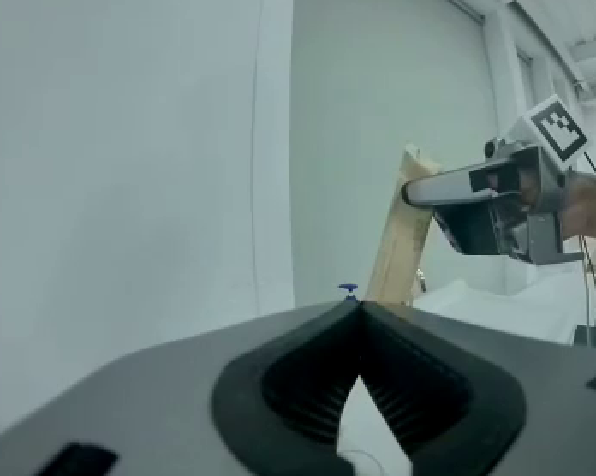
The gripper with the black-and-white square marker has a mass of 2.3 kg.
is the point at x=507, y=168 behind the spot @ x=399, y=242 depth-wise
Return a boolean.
false
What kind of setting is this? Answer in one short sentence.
It is an indoor room with pale walls.
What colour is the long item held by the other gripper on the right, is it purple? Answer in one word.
Tan
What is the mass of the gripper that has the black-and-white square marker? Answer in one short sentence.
Its mass is 2.3 kg.
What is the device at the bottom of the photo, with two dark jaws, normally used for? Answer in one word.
Gripping
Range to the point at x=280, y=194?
64.4 cm
